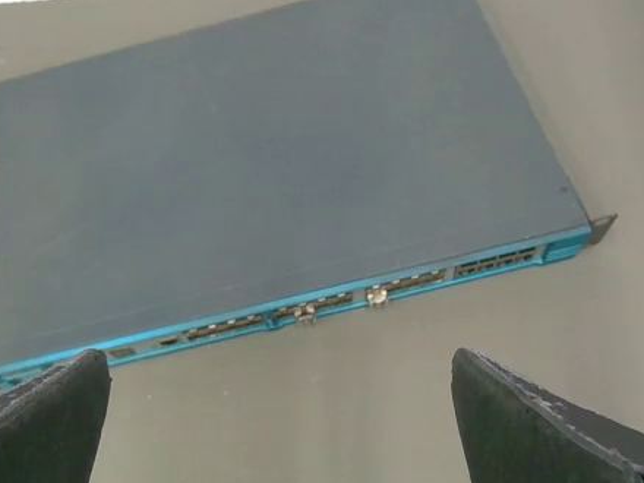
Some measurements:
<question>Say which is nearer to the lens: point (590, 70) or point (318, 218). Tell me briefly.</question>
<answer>Depth-wise, of point (590, 70) and point (318, 218), the nearer is point (318, 218).</answer>
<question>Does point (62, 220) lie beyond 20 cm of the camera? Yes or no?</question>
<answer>Yes</answer>
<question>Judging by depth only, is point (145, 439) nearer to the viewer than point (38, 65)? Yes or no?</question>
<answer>Yes</answer>
